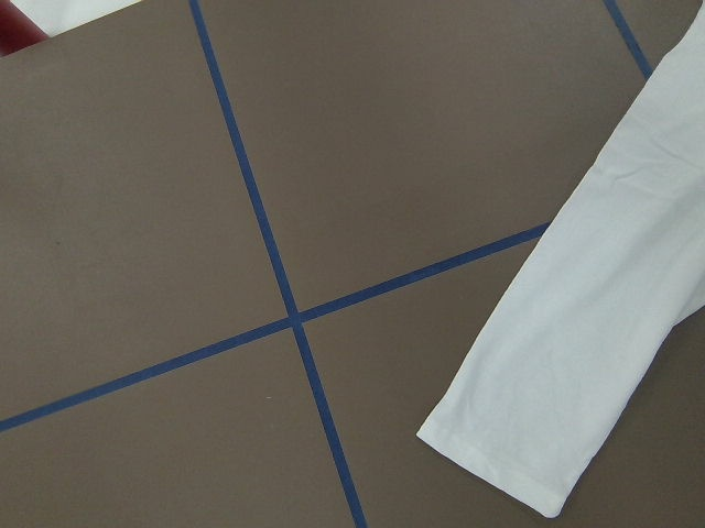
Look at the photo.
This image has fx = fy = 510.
- I'd like the distance from the camera to point 156,286.
- 50.7 cm.
- what is distance of point 638,503 to the camera
- 42.5 cm.
- what is distance between point 11,240 and point 403,168
- 41.4 cm.
- How far does the camera sit from point 240,233?
- 50.9 cm.
